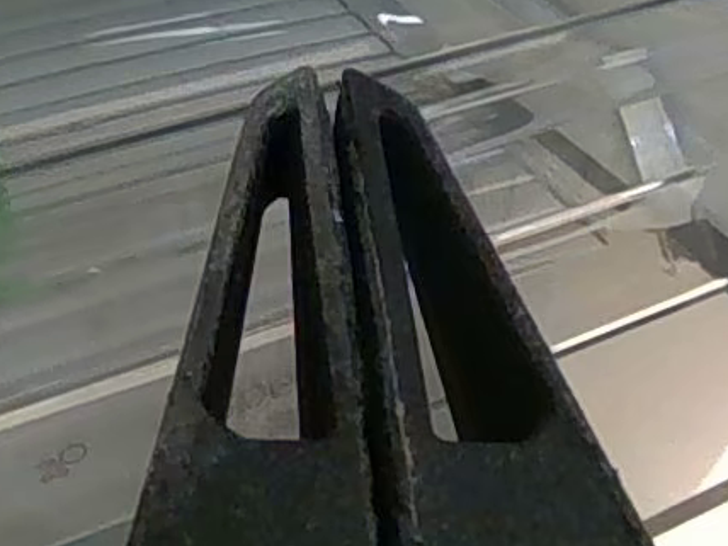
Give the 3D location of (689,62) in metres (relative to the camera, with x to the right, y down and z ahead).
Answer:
(0.103, -0.068, 0.359)

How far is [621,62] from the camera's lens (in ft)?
1.089

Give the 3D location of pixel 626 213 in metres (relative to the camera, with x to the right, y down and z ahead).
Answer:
(0.088, -0.021, 0.387)

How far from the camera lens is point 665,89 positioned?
1.177ft

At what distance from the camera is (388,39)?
53.4 centimetres

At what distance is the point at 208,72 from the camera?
0.518 m

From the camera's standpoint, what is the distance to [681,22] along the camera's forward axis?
343 millimetres

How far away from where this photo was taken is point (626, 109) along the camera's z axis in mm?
351

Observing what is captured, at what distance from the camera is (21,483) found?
0.287 m

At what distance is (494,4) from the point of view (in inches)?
18.89

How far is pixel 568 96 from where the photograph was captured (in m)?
0.326
